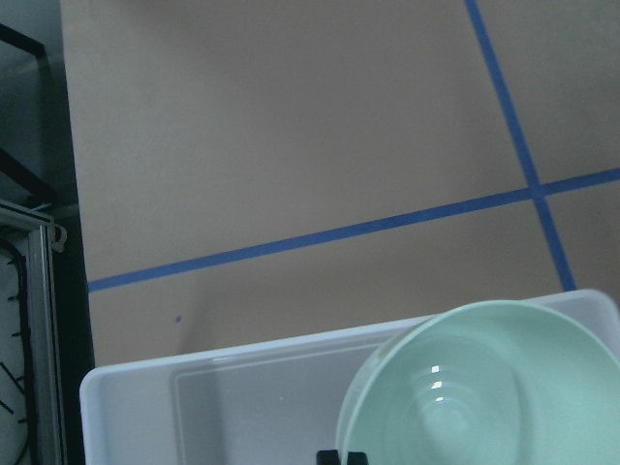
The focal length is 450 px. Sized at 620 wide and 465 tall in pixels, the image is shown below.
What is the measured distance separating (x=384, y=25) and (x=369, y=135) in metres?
0.11

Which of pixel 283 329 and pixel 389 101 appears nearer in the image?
pixel 283 329

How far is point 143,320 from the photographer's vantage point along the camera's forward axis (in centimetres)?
39.3

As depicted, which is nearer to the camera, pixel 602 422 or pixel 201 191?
pixel 602 422

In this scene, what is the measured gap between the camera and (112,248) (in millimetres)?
411

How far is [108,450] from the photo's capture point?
1.225 ft

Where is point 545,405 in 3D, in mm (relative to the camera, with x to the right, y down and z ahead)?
(107, 77, 204)

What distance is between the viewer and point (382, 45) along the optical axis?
0.41 m

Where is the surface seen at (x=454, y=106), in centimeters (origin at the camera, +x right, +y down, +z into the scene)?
(12.5, -11.2, 39.1)

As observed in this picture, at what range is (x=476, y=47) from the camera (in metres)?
0.40

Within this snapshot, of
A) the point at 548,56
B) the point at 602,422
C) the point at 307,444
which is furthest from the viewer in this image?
the point at 548,56

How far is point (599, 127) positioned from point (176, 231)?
0.37 meters

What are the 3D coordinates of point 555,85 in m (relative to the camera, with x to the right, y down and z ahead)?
(0.208, -0.127, 0.382)

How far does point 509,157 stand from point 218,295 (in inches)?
10.69

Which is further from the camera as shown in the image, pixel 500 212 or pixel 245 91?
pixel 245 91

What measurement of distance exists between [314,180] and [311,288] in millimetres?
94

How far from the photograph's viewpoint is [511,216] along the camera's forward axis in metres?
0.37

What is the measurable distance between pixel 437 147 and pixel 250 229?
0.18m

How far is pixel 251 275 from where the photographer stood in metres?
0.39

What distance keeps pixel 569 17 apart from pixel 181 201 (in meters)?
0.38

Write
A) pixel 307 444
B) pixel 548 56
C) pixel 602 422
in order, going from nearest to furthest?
pixel 602 422
pixel 307 444
pixel 548 56

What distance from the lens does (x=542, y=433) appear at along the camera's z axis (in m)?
0.20

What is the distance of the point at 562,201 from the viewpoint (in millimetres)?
362
